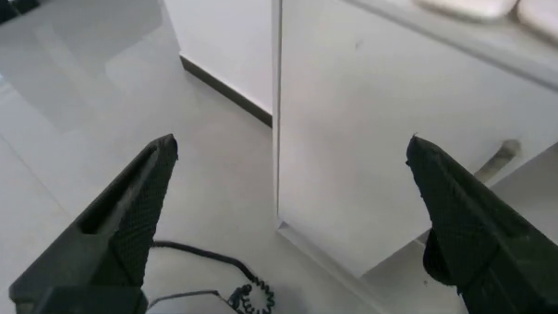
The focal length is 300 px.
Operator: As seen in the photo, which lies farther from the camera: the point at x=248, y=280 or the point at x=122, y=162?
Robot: The farther one is the point at x=122, y=162.
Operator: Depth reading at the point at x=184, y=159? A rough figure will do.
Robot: I'd say 852 mm.
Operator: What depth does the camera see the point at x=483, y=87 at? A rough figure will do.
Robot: 255 mm from the camera.
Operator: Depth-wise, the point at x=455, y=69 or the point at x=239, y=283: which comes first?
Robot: It's the point at x=455, y=69.
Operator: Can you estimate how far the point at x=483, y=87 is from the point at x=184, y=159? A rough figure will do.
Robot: About 744 mm, straight-line.
